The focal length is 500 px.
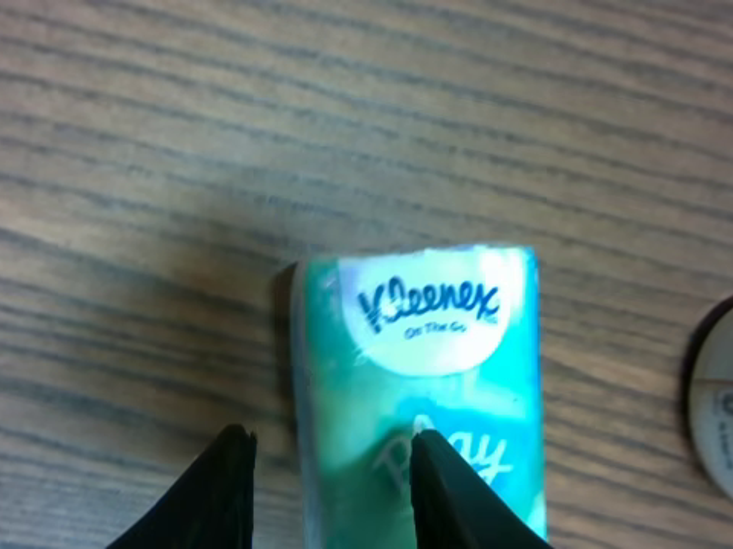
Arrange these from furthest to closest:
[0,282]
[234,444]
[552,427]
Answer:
[552,427]
[0,282]
[234,444]

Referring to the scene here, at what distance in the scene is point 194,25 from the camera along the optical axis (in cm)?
11.4

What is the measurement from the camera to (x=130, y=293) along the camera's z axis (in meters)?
0.111

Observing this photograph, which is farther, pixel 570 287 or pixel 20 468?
pixel 570 287

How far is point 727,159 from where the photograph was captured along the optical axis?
0.152m

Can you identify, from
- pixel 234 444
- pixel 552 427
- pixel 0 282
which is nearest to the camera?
pixel 234 444

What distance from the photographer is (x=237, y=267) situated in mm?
117

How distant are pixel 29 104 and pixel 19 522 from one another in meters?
0.092

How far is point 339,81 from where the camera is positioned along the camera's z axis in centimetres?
12.3

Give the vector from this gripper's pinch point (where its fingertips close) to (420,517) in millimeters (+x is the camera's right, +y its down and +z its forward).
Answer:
(14, 8, -7)

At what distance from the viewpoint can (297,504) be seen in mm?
120

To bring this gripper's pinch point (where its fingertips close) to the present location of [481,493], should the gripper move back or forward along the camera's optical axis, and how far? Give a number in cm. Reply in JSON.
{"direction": "back", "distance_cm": 2.7}

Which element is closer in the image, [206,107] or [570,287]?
[206,107]

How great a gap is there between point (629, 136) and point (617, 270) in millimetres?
39

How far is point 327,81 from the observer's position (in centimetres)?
12.2

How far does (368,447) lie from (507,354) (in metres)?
0.034

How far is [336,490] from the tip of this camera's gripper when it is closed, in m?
0.008

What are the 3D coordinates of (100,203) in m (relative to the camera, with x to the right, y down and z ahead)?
(-0.060, -0.016, 0.109)

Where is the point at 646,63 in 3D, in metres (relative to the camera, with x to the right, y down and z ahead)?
(0.081, -0.061, 0.145)

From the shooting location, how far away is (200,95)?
0.115 m

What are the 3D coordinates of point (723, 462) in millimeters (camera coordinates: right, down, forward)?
(95, 50, 135)

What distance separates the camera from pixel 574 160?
13.9cm

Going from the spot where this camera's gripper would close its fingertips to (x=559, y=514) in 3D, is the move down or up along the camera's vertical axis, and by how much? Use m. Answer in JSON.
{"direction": "down", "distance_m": 0.031}

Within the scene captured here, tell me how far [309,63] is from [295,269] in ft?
0.167

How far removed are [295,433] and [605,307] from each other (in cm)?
9.2

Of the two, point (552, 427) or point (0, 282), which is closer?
point (0, 282)

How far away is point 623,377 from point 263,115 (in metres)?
0.121
